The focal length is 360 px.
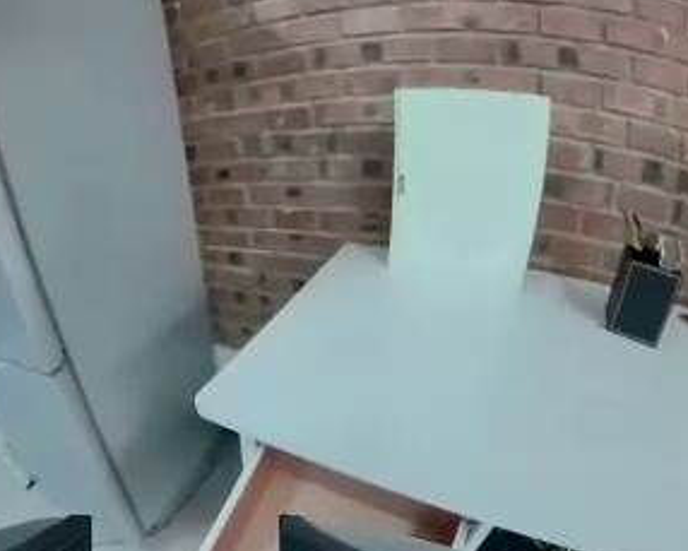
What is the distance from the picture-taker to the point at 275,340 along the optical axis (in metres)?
0.501

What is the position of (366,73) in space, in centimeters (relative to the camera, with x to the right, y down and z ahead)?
(6.4, -39.6, 72.3)

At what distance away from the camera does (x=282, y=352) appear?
1.564ft

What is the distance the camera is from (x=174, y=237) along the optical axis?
0.792 metres

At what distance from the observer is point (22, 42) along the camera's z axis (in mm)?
361

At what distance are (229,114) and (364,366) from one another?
66.5 centimetres

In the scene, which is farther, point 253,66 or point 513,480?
point 253,66

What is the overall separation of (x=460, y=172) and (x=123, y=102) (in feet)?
2.018

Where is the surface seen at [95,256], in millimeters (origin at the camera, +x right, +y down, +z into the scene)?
(-434, -49, 548)

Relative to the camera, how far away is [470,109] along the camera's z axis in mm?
599

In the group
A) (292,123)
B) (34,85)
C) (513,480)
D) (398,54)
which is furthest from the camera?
(292,123)

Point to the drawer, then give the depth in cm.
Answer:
(232,549), 41.6 cm

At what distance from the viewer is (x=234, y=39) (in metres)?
0.738

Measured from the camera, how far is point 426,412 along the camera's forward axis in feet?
1.312

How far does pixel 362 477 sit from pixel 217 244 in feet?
2.592

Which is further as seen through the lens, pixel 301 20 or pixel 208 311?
pixel 208 311

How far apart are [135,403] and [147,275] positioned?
0.298 meters

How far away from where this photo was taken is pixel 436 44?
0.675 metres
